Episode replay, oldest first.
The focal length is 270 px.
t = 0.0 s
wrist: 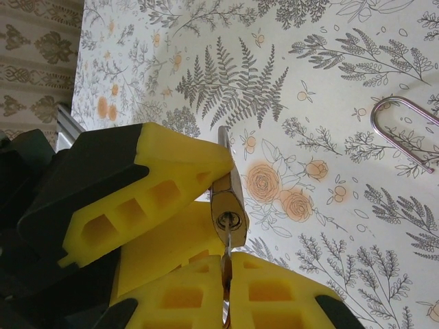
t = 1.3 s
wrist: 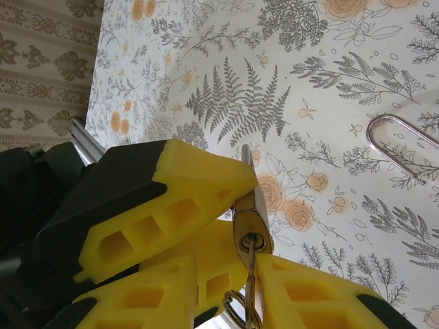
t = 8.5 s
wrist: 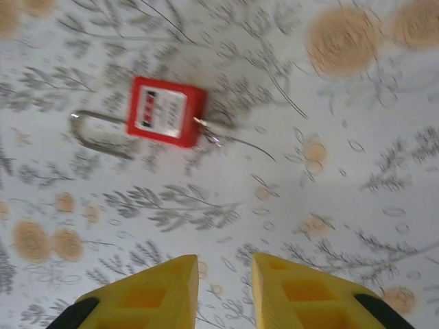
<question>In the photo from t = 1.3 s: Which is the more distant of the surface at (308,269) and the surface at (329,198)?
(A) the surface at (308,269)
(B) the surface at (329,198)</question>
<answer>B</answer>
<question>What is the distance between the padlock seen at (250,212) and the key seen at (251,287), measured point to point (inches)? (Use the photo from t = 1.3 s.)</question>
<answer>1.0 in</answer>
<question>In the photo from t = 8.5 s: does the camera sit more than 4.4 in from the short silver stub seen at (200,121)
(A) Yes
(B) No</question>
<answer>A</answer>
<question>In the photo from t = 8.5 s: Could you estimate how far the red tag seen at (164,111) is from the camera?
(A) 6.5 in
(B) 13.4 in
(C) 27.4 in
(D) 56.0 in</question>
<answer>A</answer>
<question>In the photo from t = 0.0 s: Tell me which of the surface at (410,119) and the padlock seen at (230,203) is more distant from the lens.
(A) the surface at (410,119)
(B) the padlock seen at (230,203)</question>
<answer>A</answer>
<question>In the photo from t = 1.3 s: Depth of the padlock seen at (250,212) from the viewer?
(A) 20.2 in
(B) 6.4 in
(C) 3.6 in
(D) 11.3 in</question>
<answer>C</answer>
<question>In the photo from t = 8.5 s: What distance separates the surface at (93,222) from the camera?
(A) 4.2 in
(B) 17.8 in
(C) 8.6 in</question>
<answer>C</answer>
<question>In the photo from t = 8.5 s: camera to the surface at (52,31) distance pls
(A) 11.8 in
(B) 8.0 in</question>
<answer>B</answer>
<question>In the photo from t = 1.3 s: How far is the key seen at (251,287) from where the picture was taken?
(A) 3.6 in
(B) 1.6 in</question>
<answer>A</answer>
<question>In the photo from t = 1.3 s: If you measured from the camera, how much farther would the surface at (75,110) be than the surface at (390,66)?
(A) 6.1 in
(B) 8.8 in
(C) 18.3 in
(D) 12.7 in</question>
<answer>C</answer>
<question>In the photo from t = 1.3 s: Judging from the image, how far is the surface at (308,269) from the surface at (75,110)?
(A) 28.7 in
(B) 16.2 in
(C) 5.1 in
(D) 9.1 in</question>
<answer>A</answer>
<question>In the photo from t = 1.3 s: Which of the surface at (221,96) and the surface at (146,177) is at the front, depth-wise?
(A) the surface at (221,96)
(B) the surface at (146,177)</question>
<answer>B</answer>
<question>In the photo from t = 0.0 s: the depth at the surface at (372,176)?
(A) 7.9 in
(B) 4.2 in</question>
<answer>A</answer>
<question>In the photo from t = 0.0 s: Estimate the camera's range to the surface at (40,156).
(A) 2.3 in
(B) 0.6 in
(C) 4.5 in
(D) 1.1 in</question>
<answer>C</answer>
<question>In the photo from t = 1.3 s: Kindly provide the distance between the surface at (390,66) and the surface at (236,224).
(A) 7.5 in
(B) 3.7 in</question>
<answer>A</answer>
